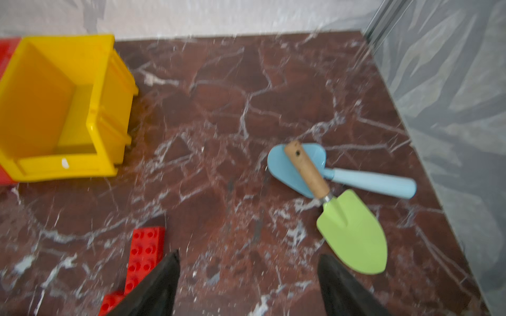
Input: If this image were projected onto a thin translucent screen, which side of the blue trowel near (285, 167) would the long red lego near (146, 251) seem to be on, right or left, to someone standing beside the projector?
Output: left
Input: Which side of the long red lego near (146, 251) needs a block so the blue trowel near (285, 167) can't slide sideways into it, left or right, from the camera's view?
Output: right
